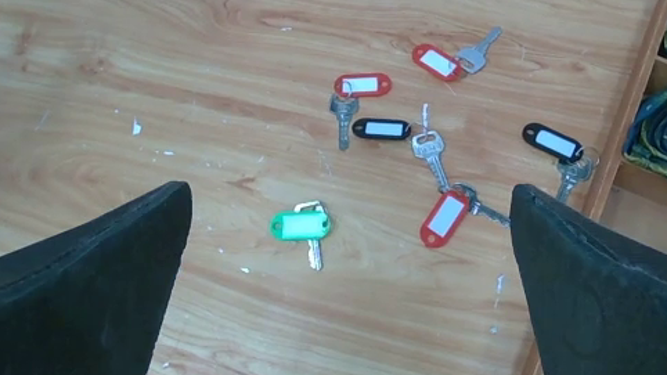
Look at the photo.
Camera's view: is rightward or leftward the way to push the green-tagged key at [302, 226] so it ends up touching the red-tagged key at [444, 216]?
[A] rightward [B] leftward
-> [A]
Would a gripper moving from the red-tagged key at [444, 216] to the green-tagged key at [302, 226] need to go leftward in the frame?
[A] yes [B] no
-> [A]
